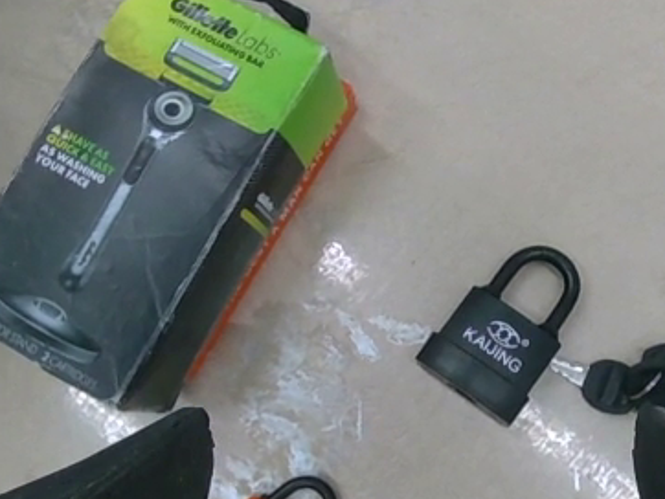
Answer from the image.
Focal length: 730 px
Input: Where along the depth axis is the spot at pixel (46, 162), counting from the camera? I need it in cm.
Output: 34.3 centimetres or so.
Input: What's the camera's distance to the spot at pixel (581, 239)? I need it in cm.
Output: Depth: 36.9 centimetres.
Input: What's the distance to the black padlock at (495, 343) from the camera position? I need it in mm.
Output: Approximately 338 millimetres.
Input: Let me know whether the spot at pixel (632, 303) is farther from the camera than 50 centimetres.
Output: no
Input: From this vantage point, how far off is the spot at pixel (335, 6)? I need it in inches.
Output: Roughly 16.7 inches.
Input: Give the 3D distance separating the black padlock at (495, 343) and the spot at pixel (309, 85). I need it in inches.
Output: 5.7 inches
